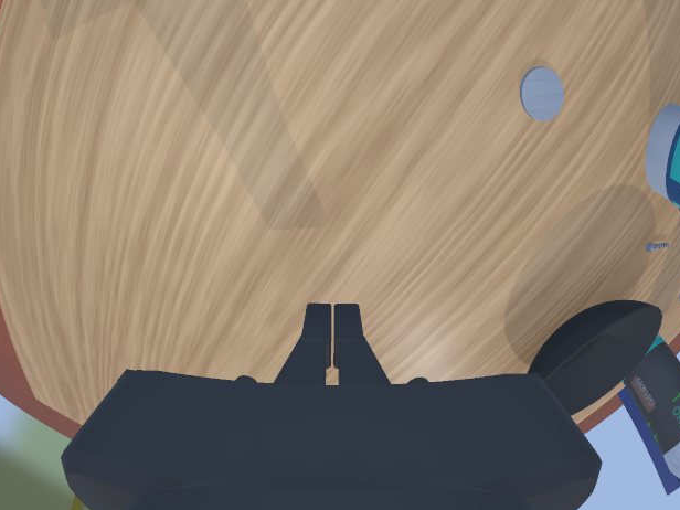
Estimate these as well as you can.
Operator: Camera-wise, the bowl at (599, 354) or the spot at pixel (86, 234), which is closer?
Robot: The spot at pixel (86, 234).
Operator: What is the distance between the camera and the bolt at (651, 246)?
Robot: The depth is 4.9 inches.
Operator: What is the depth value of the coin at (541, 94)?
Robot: Its depth is about 3.4 inches.
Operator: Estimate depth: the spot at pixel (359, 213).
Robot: 4.4 inches, roughly.
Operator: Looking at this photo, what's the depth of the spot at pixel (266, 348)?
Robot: I'd estimate 5.9 inches.
